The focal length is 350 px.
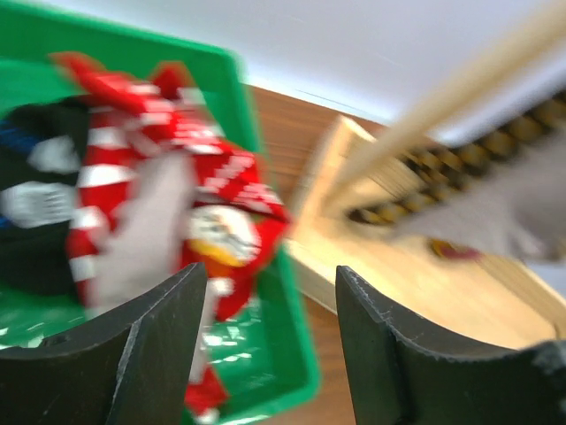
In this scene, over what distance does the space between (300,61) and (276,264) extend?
32.9cm

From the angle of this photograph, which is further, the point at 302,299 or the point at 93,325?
the point at 302,299

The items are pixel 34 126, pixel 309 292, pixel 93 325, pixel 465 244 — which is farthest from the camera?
pixel 309 292

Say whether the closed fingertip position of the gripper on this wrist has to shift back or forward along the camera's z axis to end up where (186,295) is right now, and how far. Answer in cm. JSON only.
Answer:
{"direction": "back", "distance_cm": 2.8}

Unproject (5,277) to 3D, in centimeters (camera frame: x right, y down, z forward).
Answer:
(-18.6, 4.1, 22.4)

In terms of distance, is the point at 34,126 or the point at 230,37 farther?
the point at 230,37

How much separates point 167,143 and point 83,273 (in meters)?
0.100

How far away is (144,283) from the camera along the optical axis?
0.228 m

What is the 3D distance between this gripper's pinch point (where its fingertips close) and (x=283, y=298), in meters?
0.177

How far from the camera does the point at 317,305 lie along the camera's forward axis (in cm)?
39.0

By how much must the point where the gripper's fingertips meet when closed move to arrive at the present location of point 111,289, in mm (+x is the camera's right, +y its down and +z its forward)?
(-105, 23, 71)

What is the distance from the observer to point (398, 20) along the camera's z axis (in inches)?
18.43

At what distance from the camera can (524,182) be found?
0.898ft

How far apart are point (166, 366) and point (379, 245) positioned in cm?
40.4

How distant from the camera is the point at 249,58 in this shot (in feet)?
1.599

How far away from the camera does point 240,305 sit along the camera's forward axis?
1.057ft

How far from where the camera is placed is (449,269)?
52.8cm

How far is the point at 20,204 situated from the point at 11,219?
0.017 meters

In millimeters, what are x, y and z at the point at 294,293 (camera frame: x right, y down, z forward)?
(5, 70, 310)

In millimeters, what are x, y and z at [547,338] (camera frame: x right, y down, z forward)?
(452, 215, 595)

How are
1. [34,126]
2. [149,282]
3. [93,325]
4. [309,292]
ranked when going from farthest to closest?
[309,292]
[34,126]
[149,282]
[93,325]

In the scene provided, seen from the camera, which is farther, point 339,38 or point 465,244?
point 339,38

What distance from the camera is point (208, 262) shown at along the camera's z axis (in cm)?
27.4

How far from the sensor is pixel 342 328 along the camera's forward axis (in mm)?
131

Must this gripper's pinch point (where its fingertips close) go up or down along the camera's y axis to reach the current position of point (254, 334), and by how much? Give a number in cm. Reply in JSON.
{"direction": "down", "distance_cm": 9.1}

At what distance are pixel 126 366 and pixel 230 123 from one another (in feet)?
1.144
